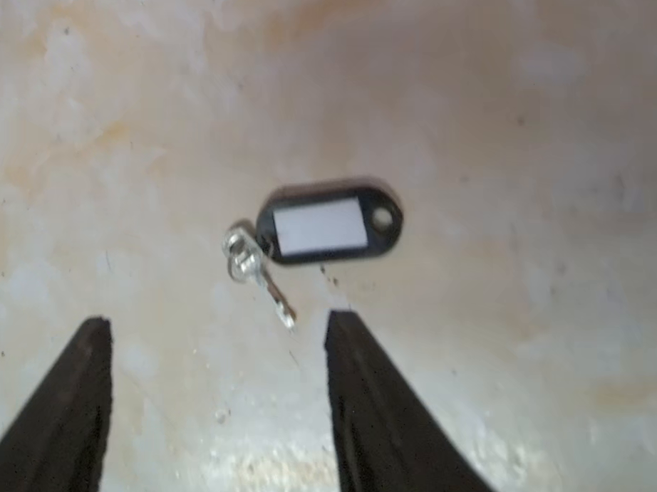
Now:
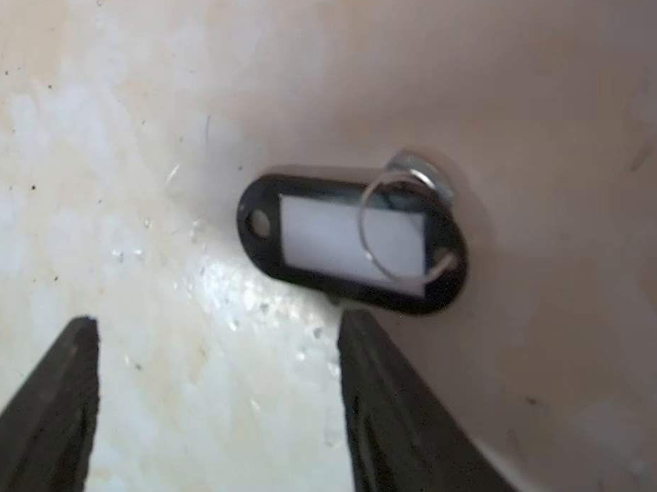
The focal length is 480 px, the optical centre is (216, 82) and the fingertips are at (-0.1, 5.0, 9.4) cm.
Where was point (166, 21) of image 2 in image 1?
[69, 205]
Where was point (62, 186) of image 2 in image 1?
[24, 341]
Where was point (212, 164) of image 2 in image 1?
[114, 280]
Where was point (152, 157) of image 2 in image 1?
[79, 292]
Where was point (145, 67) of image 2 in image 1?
[63, 236]
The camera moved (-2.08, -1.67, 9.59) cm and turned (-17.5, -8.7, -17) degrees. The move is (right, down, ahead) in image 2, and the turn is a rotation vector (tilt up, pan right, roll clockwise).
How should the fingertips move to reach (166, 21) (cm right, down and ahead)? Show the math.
Match in image 1: (69, 205)
Lens distortion: small, but non-square pixels can throw off triangulation
Estimated depth: about 12.4 cm
Right of the camera = (x - centre x) * depth / focal length = (166 - 216) * 12.4 / 480 = -1.3 cm
Down from the camera = (y - centre y) * depth / focal length = (21 - 82) * 12.4 / 480 = -1.6 cm
Offset = (right, down, depth) - fingertips = (-1.3, -1.6, 12.4) - (-0.1, 5.0, 9.4) = (-1.2, -6.6, 3.0) cm
Between the fingers? no
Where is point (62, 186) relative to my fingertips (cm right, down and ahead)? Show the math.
Match in image 1: (24, 341)
Lens distortion: small, but non-square pixels can throw off triangulation
Estimated depth: about 15.0 cm
Right of the camera: about -4.8 cm
Down from the camera: about 3.1 cm
Offset = (right, down, depth) - fingertips = (-4.8, 3.1, 15.0) - (-0.1, 5.0, 9.4) = (-4.7, -1.9, 5.6) cm
Between the fingers? no
